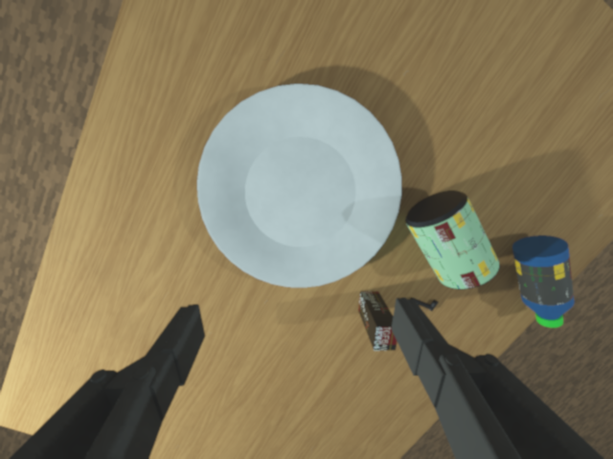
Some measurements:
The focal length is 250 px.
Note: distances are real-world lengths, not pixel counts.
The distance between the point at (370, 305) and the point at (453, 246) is 13.3 centimetres.
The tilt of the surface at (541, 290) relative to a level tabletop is 47 degrees.
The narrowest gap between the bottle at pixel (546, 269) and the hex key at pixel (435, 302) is 11.5 centimetres.
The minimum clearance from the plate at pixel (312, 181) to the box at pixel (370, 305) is 4.7 centimetres.
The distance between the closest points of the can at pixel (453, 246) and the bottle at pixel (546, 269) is 4.5 centimetres.
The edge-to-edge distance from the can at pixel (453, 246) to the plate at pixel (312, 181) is 1.3 centimetres.
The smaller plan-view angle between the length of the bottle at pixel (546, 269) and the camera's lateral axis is 67 degrees.
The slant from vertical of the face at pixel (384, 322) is 1 degree.
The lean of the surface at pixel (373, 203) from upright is 69 degrees.
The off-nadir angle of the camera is 18 degrees.
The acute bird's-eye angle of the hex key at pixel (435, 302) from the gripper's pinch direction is 25 degrees.
